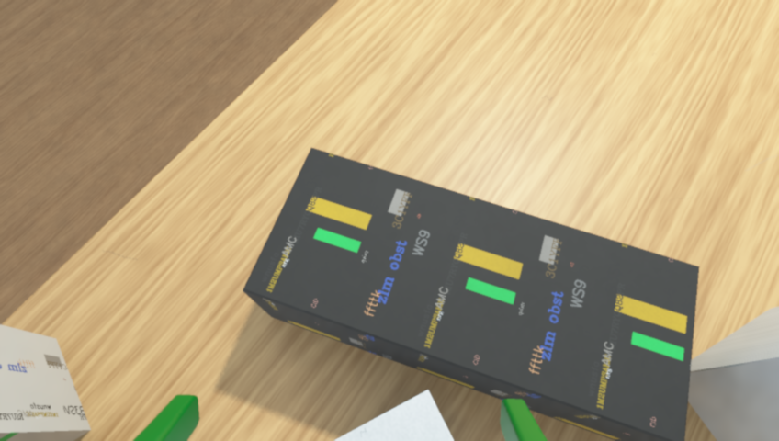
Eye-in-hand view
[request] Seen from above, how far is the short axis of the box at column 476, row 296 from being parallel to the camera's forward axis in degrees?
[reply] around 19°
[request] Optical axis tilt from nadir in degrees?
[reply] around 23°
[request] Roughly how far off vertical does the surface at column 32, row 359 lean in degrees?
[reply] around 0°
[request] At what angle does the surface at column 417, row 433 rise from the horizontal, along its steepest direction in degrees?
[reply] around 0°
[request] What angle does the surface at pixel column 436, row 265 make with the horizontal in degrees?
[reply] around 0°
